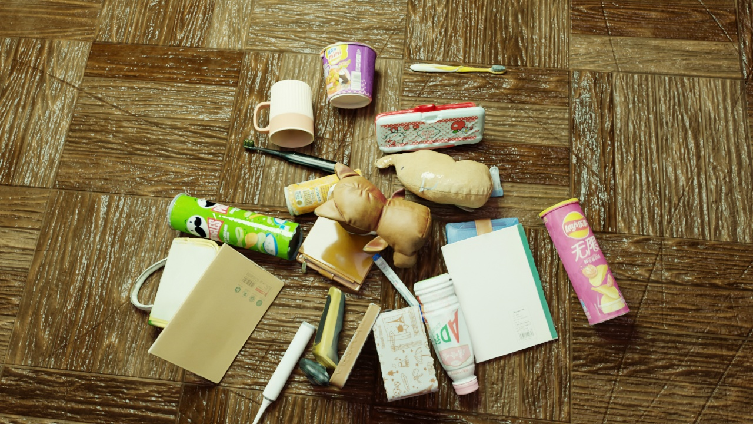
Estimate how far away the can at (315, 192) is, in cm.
100.2
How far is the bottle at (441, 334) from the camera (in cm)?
91.2
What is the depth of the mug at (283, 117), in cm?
103.8
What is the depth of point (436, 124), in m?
0.963
